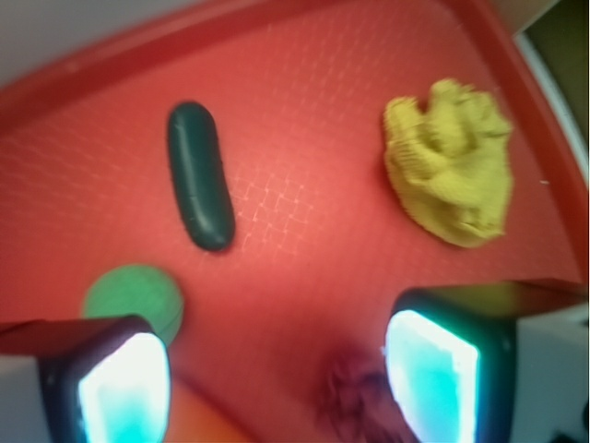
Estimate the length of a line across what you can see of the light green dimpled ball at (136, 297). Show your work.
Real span ≈ 3.7 cm
Endpoints: (94, 283), (182, 313)
Span in pixels = √((182 − 94)² + (313 − 283)²) = 93 px
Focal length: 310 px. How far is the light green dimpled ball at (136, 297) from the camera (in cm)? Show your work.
Depth = focal length × real span ÷ span in pixels = 310 × 3.7 ÷ 93 = 12.3 cm
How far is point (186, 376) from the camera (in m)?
0.142
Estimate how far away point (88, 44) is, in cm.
14.8
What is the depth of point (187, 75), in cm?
15.7
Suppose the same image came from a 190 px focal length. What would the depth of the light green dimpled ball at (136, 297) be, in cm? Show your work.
Depth = focal length × real span ÷ span in pixels = 190 × 3.7 ÷ 93 = 7.6 cm
